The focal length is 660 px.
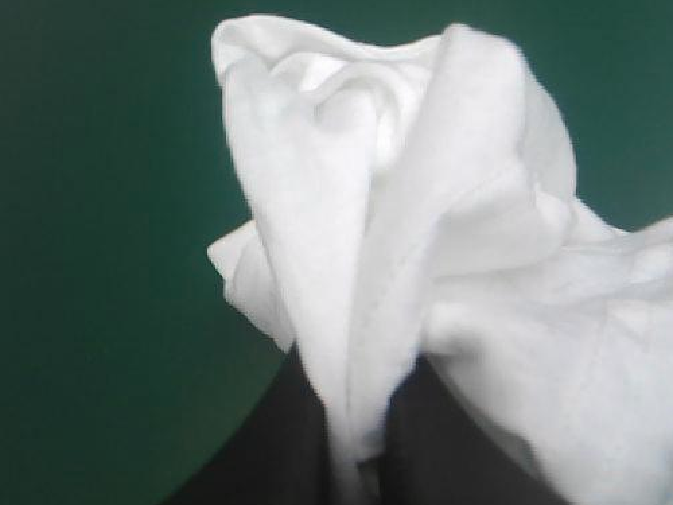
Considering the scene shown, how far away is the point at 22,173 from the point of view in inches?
19.38

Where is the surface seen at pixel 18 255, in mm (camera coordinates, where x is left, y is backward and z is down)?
(218, -463, 1)

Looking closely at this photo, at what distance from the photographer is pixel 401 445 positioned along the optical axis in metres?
0.084

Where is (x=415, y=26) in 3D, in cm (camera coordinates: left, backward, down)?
(-4.6, -37.6, -13.1)

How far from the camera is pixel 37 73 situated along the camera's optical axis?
1.735 feet

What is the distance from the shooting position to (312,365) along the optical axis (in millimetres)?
102

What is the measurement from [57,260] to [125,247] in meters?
0.058

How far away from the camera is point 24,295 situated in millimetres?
445

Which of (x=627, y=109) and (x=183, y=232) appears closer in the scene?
(x=627, y=109)

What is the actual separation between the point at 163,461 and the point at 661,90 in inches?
12.04

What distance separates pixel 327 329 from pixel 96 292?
1.142ft

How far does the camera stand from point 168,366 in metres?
0.372

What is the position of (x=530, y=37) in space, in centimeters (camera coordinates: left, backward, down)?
(-10.2, -34.1, -11.3)

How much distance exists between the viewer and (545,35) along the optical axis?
0.338 meters

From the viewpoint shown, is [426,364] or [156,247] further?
[156,247]

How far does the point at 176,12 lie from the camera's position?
47.6 cm

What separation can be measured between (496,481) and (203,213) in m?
0.342

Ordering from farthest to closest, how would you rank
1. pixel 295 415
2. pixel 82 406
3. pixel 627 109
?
pixel 82 406
pixel 627 109
pixel 295 415

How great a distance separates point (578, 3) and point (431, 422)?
0.311m

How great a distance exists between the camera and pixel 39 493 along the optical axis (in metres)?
0.386

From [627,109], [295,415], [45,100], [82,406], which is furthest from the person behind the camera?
[45,100]

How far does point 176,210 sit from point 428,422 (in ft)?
1.125
